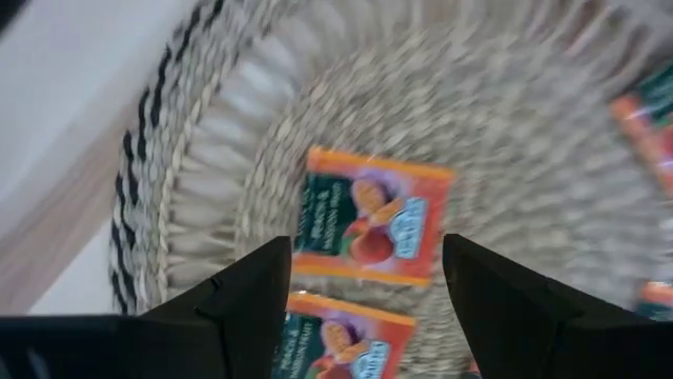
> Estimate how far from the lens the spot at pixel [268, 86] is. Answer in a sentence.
From where the picture was taken, the spot at pixel [268, 86] is about 6.6 in away.
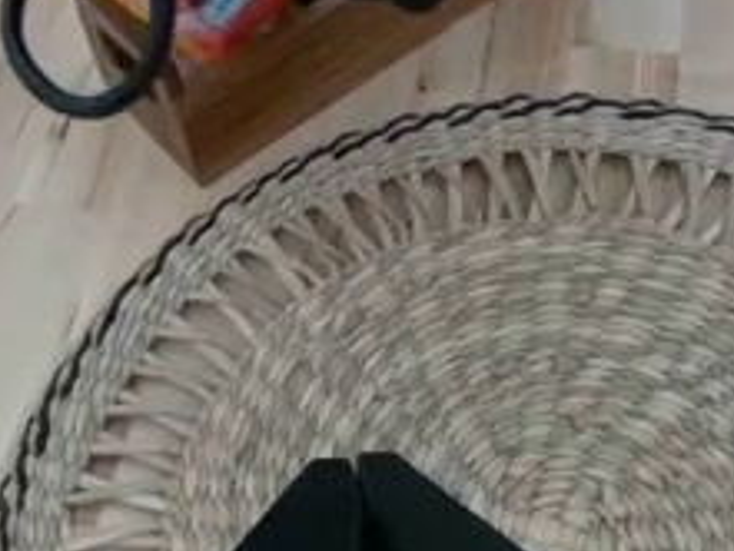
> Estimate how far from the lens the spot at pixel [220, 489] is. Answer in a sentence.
From where the picture was taken, the spot at pixel [220, 489] is about 14.1 in away.
